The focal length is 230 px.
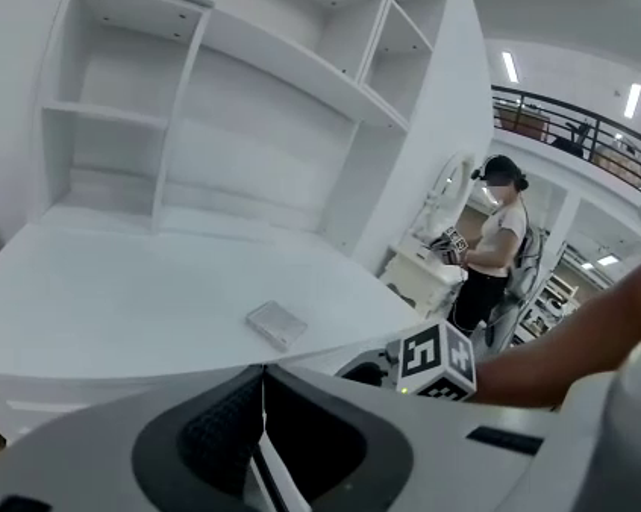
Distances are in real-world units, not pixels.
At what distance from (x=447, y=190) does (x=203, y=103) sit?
1.80m

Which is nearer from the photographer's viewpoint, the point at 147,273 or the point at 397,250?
the point at 147,273

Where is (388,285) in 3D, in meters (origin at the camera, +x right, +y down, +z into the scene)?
(0.481, 0.205, 1.639)

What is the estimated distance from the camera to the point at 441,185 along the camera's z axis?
62.99 inches

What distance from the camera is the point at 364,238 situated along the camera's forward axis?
0.94m

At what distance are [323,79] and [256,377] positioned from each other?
0.73 metres

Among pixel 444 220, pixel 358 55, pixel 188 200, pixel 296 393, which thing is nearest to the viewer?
pixel 296 393

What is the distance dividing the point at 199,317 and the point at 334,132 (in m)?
0.85

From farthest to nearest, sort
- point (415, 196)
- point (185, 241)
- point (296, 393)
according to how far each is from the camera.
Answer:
point (415, 196)
point (185, 241)
point (296, 393)

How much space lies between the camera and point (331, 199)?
1.02 metres

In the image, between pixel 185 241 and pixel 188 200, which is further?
pixel 188 200

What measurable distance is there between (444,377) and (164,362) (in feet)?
0.99

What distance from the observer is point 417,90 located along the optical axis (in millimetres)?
718

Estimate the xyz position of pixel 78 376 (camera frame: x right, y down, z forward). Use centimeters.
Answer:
(-23.8, 13.0, 13.5)

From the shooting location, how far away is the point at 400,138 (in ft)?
2.59

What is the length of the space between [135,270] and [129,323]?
127mm

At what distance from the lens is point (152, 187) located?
0.56 metres

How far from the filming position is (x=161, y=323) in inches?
10.08

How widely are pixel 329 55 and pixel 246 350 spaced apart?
0.85 metres

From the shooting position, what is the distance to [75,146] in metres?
0.36

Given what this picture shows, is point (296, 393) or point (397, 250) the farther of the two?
point (397, 250)

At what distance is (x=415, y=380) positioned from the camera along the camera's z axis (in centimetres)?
22.3

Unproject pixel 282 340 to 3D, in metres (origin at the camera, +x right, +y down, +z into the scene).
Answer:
(-0.054, 0.128, 0.333)
